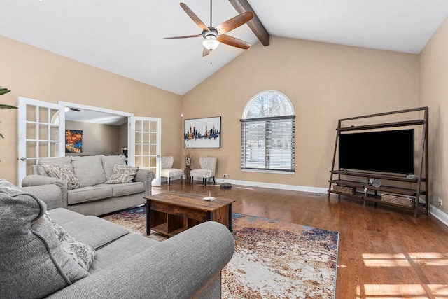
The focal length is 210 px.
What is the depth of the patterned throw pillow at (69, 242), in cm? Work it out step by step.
Edge pixels: (44, 216), (93, 261)
Real size ≈ 31.4 cm
Apparent size = √((93 − 44)² + (261 − 216)²) = 67 px
Depth = focal length × real size ÷ apparent size = 210 × 31.4 ÷ 67 = 98.4 cm
